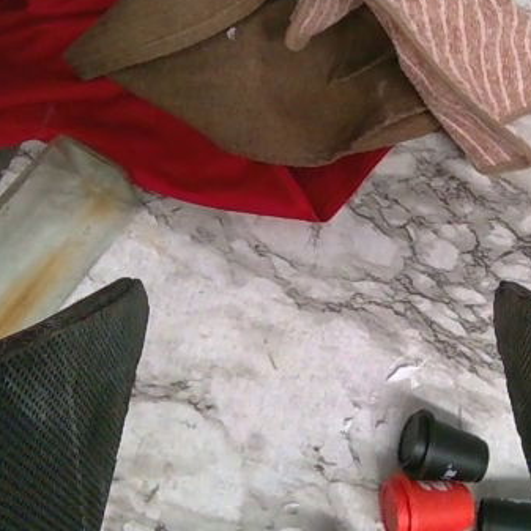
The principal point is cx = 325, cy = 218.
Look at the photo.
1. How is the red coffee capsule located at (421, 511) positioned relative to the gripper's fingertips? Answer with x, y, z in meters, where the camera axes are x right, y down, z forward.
(0.055, 0.129, 0.157)
